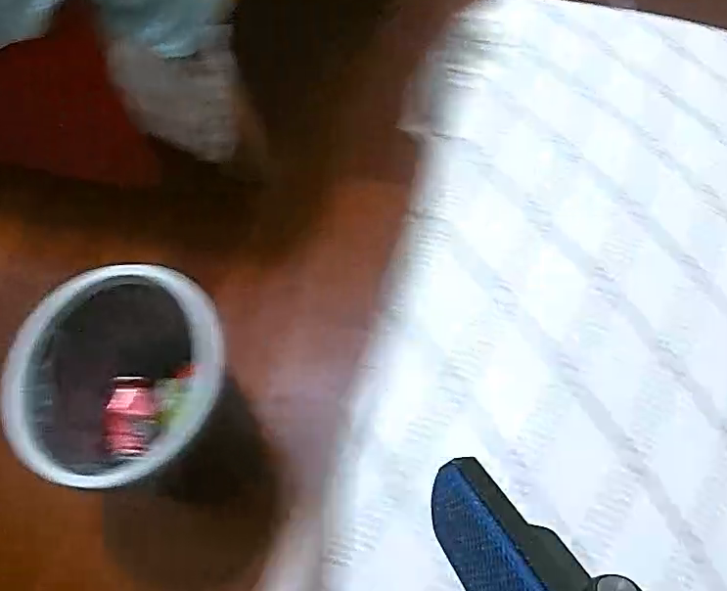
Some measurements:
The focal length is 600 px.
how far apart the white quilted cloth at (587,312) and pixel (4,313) around 99.2 centimetres
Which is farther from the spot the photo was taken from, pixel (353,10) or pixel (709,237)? pixel (353,10)
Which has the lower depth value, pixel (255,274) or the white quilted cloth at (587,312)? the white quilted cloth at (587,312)
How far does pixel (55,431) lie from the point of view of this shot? around 59.9 centimetres
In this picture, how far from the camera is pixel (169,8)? around 58.7 centimetres
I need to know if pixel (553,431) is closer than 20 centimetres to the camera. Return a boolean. false
